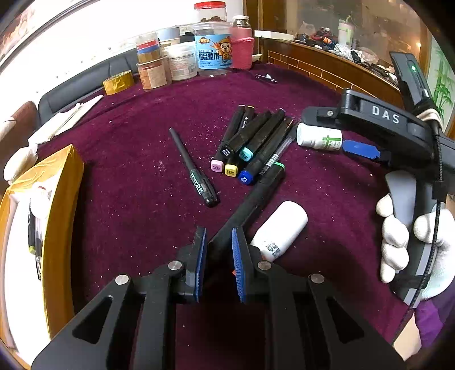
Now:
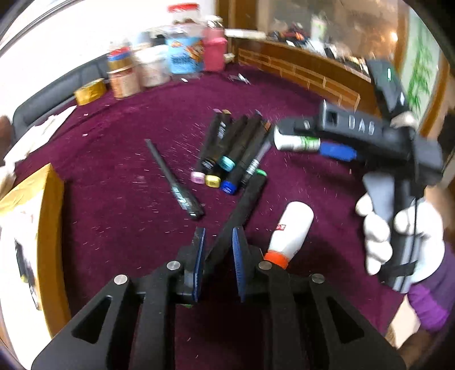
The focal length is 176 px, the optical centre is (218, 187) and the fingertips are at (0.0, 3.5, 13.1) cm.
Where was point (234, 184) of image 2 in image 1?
[251, 174]
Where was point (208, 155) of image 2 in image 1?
[228, 144]
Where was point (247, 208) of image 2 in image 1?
[261, 202]
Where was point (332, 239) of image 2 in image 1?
[348, 242]
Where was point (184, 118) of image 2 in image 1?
[209, 111]
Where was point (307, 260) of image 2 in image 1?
[320, 262]
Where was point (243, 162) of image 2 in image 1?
[262, 154]
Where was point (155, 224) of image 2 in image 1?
[169, 208]
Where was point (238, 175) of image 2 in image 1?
[256, 166]
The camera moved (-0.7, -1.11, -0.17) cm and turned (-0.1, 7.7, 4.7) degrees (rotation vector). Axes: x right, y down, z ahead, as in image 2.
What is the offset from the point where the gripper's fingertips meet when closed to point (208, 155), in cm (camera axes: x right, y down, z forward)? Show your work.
In image 1: (228, 144)
Lens distortion: too large to triangulate
Estimated depth ≈ 18.1 cm
Right of the camera = (x − centre x) × depth ÷ focal length = (208 − 218) × 18.1 ÷ 176 = -1.0 cm
Down from the camera = (y − centre y) × depth ÷ focal length = (155 − 187) × 18.1 ÷ 176 = -3.3 cm
Offset = (right, down, depth) − fingertips = (-1.0, -3.3, 18.1) − (0.0, 3.5, 13.1) = (-1.0, -6.8, 5.0) cm
Is that point where the fingertips would close? no
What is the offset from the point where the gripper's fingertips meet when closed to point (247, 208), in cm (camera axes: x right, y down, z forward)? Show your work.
In image 1: (261, 202)
Lens distortion: small
With the camera's turn undone = (261, 202) rotated by (0.1, -7.7, -4.7) degrees = (238, 199)
Shift in x = 238 − 247 = -9 px, too small to triangulate
Estimated depth ≈ 16.3 cm
Right of the camera = (x − centre x) × depth ÷ focal length = (247 − 218) × 16.3 ÷ 176 = 2.7 cm
Down from the camera = (y − centre y) × depth ÷ focal length = (208 − 187) × 16.3 ÷ 176 = 1.9 cm
Offset = (right, down, depth) − fingertips = (2.7, 1.9, 16.3) − (0.0, 3.5, 13.1) = (2.7, -1.6, 3.2) cm
Is that point where the fingertips would close? no
